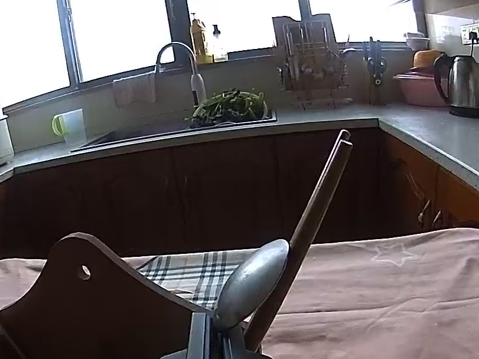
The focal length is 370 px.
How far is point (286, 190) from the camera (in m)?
1.229
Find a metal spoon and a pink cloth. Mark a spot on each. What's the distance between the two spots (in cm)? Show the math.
Metal spoon: pixel (251, 281), depth ~ 10.9 cm
Pink cloth: pixel (407, 314), depth ~ 31.3 cm
Offset across the image ~ 19.5 cm
Depth offset = 31.3 - 10.9 = 20.4 cm
Distance = sqrt(offset across the image**2 + depth offset**2) = sqrt(19.5**2 + 20.4**2) = 28.2 cm
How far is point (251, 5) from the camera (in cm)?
162.0
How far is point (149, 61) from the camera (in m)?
1.829
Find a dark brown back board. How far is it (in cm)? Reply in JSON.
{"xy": [94, 296], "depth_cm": 14.6}
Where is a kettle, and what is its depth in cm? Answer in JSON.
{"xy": [463, 84], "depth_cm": 96.3}
